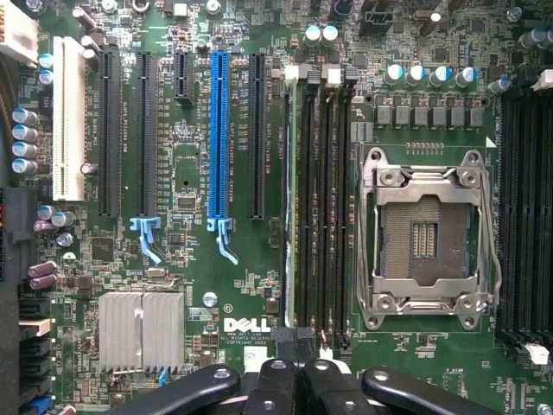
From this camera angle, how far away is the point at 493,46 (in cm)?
19.4

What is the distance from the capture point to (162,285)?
7.58 inches

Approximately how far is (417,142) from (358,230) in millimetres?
61

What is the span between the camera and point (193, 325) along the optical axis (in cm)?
19.5

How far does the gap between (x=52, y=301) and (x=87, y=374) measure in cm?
4.7

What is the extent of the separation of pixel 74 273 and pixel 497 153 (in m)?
0.254

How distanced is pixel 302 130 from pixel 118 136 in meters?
0.103

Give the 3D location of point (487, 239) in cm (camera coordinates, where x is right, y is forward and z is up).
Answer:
(12.2, 19.3, -1.6)

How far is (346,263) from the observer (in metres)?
0.193

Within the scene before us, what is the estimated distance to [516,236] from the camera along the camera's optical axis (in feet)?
0.642

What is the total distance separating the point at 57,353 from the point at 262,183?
6.05 inches

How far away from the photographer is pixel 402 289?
19.1 centimetres

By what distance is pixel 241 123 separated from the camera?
194 mm

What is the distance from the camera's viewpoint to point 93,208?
194 millimetres

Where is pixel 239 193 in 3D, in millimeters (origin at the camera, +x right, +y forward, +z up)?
(-21, 194, 10)

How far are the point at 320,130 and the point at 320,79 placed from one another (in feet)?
0.090

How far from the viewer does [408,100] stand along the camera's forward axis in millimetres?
194

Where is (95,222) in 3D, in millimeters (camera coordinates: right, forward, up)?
(-103, 194, -6)
